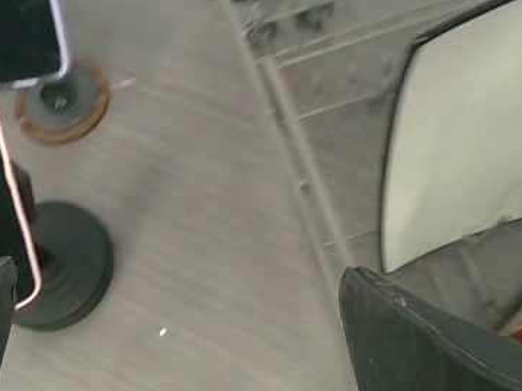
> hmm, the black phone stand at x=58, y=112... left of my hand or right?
Left
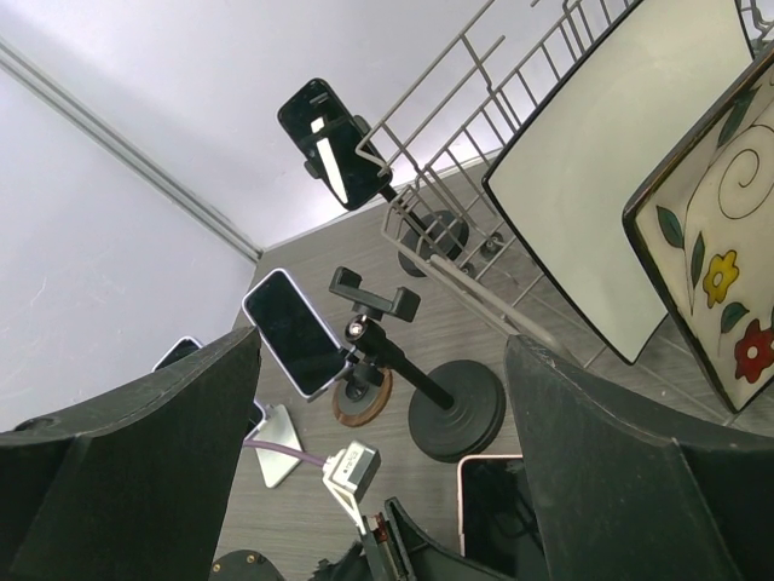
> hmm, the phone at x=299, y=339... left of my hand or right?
Left
